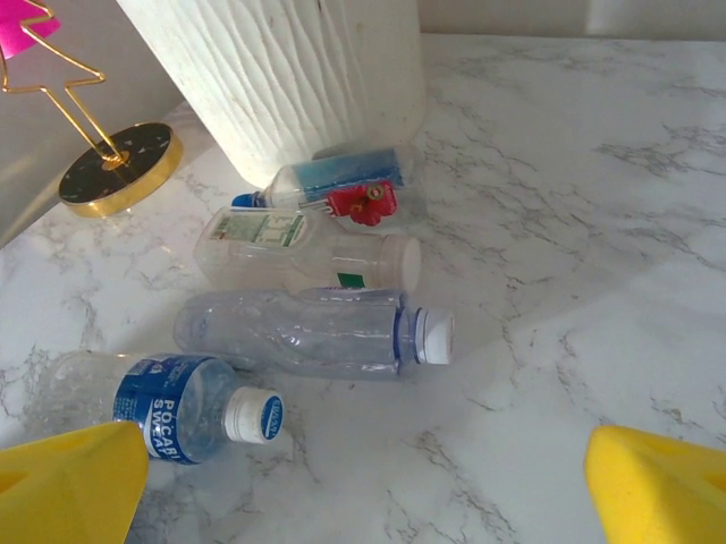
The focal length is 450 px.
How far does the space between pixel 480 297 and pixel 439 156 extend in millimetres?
160

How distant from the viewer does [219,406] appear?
26.6 centimetres

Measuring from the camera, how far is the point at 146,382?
254 mm

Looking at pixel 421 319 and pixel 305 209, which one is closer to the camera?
pixel 421 319

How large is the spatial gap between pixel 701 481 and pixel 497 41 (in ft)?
1.764

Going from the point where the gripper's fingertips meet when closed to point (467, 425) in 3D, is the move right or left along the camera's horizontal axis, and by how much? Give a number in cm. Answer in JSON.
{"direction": "right", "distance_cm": 5.9}

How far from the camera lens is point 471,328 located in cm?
29.1

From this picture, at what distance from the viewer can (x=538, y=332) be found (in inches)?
10.90

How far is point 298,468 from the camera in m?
0.265

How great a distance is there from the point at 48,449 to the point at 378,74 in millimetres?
349

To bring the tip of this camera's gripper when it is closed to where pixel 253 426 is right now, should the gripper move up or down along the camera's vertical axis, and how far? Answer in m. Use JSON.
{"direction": "down", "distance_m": 0.046}

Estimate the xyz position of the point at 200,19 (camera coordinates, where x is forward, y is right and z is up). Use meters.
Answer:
(0.298, -0.109, 0.172)

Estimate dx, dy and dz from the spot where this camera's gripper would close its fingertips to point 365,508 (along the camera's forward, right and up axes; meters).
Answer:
(0.148, 0.001, -0.091)

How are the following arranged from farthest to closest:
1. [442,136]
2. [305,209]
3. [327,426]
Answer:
1. [442,136]
2. [305,209]
3. [327,426]

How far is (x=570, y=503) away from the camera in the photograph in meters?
0.217

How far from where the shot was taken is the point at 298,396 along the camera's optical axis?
295 millimetres

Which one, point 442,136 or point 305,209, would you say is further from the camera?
point 442,136

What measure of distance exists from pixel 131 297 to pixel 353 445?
26.1 cm

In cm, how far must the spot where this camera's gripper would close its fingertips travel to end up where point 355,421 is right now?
18.8

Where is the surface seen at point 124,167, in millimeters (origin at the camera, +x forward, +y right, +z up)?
(519, -279, 127)

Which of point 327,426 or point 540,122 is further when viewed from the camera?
point 540,122

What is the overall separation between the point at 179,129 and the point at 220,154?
117mm

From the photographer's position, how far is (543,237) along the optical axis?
0.320 metres

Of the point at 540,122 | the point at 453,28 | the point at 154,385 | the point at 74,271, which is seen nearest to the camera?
the point at 154,385

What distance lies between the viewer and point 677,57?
0.401 meters

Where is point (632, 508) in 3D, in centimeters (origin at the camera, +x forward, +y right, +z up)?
(7.9, 4.8, -4.2)

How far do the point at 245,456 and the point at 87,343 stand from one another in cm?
20.0
